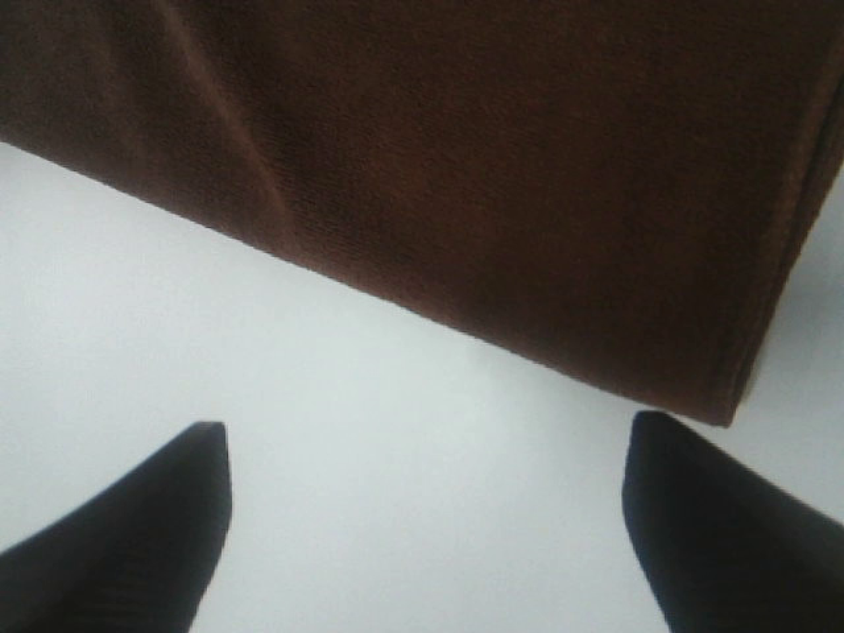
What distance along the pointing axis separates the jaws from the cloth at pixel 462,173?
~7.9 centimeters.
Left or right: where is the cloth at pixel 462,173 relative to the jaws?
Right.
